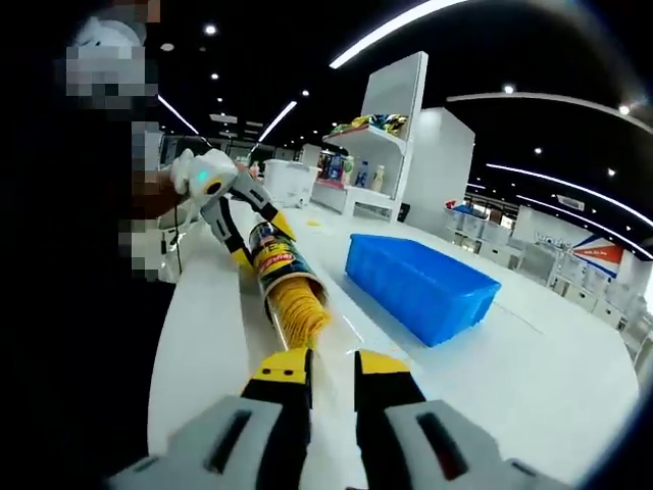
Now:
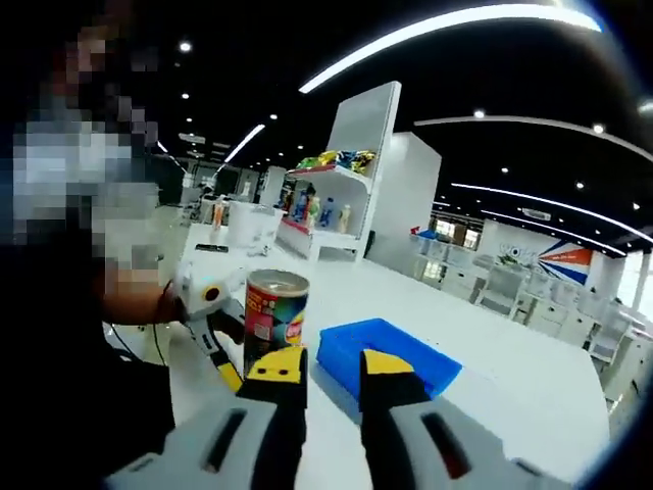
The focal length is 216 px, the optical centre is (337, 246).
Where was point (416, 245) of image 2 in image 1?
[451, 219]
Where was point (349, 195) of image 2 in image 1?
[383, 157]
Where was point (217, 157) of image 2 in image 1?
[251, 136]
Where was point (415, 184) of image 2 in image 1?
[450, 159]
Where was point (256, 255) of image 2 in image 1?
[291, 207]
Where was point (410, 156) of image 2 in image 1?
[443, 131]
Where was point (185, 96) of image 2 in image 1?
[214, 76]
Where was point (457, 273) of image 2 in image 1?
[491, 249]
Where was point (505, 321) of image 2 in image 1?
[539, 286]
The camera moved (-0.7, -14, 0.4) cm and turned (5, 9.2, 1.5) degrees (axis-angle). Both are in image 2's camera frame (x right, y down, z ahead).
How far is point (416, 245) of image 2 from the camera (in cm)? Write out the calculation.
Match in image 1: (451, 219)
Lens distortion: too large to triangulate
Depth ≈ 279.7 cm
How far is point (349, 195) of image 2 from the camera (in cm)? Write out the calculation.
Match in image 1: (383, 157)
Lens distortion: too large to triangulate
Depth ≈ 141.5 cm
